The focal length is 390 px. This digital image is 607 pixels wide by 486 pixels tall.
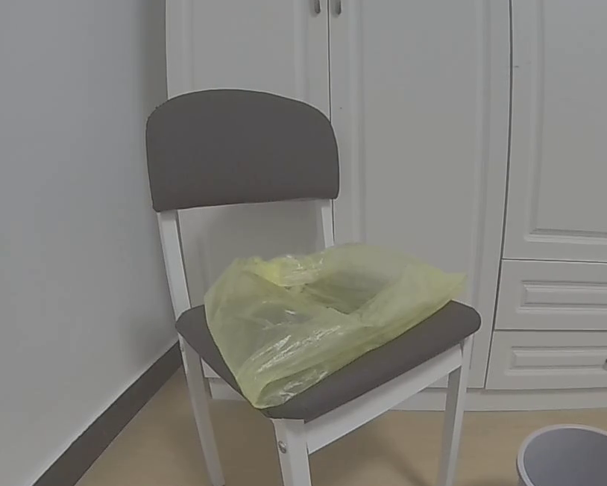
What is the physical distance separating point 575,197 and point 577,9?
0.439 m

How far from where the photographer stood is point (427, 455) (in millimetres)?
795

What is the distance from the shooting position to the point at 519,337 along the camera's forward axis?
863mm

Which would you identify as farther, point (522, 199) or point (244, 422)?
point (244, 422)

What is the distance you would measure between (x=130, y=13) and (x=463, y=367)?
130.0 centimetres

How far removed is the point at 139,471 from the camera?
2.660ft

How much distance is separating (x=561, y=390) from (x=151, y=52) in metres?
1.617

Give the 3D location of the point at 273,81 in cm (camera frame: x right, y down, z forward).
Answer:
(-7.3, -36.8, 86.9)

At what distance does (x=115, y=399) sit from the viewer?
3.205 feet

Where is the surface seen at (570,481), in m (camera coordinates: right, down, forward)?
(0.475, 0.419, 0.507)

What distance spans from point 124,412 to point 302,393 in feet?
2.876

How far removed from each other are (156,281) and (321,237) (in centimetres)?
67.0

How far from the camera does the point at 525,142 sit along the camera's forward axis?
775mm

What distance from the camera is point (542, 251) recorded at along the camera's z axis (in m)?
0.811

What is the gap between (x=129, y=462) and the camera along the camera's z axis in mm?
843

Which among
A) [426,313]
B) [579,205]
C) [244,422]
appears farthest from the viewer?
[244,422]

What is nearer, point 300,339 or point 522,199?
point 300,339

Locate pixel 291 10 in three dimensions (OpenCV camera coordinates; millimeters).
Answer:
(-38, -526, 826)

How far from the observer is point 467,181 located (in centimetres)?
82.2

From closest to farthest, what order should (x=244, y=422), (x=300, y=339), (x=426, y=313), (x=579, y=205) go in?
(x=300, y=339), (x=426, y=313), (x=579, y=205), (x=244, y=422)

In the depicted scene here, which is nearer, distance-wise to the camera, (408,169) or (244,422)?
(408,169)

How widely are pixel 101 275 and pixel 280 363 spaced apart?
0.815m

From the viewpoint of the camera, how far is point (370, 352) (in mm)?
434
